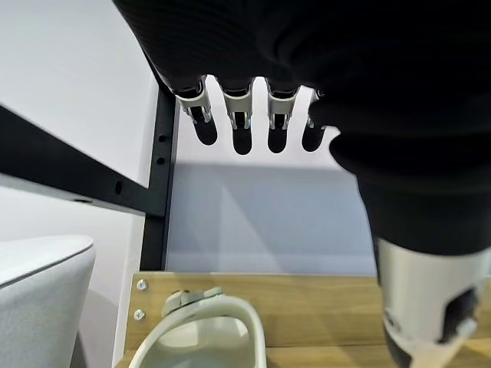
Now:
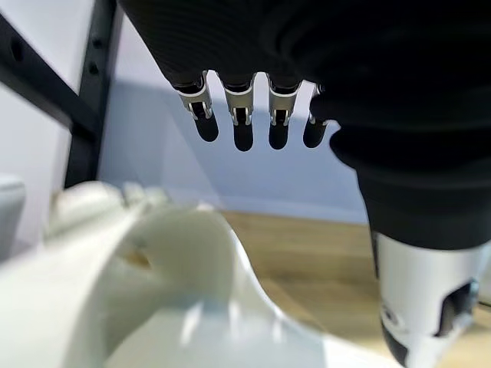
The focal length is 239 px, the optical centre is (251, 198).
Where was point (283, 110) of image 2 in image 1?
on the gripper
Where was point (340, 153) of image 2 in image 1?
on the gripper
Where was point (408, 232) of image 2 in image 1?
on the gripper
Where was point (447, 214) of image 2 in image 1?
on the gripper
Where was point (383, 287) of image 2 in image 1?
on the gripper
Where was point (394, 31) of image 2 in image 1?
on the gripper
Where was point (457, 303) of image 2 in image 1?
on the gripper
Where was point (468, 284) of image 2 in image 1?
on the gripper
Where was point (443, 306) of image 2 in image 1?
on the gripper
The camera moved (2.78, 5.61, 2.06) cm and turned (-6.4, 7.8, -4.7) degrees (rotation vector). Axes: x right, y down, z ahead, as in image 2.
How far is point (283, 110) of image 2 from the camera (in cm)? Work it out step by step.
Match in image 1: it moves with the camera, so can't triangulate
Estimated depth ≈ 17.0 cm
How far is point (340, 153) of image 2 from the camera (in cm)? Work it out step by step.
Match in image 1: it moves with the camera, so can't triangulate
Estimated depth ≈ 6.9 cm
